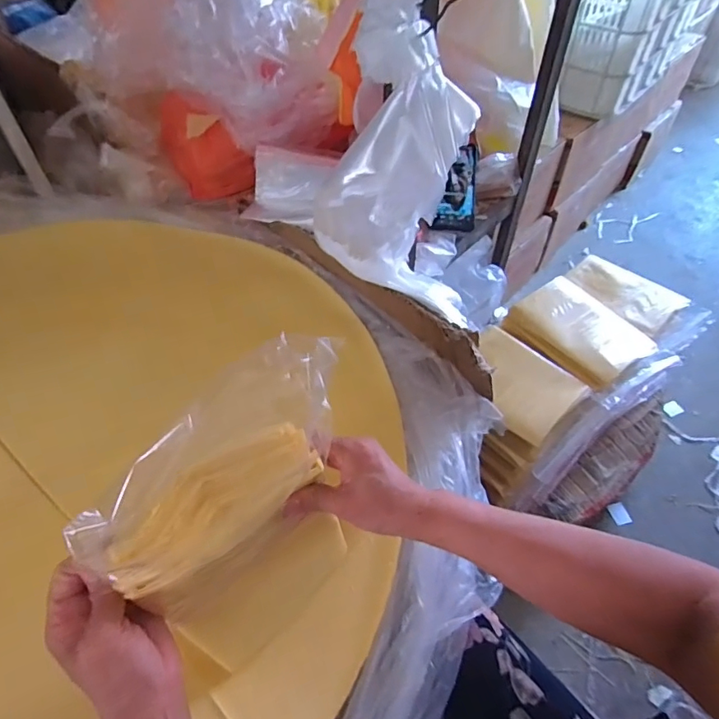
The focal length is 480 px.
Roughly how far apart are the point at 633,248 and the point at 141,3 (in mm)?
1508

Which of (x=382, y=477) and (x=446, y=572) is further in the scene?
(x=446, y=572)

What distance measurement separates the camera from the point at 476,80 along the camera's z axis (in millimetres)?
786

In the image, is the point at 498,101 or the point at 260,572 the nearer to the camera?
the point at 260,572

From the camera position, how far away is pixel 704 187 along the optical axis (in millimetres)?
1739

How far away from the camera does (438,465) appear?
555 mm

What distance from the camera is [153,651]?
0.315 m

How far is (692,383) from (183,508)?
1.338m

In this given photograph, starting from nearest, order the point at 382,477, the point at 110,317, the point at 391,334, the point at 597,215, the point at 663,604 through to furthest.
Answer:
the point at 663,604 → the point at 382,477 → the point at 391,334 → the point at 110,317 → the point at 597,215

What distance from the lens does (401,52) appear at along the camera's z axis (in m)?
0.408

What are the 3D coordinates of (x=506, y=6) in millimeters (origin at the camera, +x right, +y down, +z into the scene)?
(230, -553, 760)

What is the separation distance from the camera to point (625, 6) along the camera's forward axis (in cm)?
103.0

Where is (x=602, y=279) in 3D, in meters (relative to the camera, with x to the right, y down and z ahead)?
(0.482, -0.159, 0.959)

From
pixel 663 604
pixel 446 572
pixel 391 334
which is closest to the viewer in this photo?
pixel 663 604

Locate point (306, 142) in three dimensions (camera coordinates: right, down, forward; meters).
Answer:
(-0.084, -0.342, 0.763)

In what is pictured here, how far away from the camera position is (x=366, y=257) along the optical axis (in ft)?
1.837

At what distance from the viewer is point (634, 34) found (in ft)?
3.499

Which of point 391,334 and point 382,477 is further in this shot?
point 391,334

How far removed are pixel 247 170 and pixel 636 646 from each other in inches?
29.57

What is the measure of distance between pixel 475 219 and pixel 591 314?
288 mm

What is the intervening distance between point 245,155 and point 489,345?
497 millimetres

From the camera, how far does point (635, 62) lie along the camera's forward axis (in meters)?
1.140

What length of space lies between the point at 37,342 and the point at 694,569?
30.82 inches
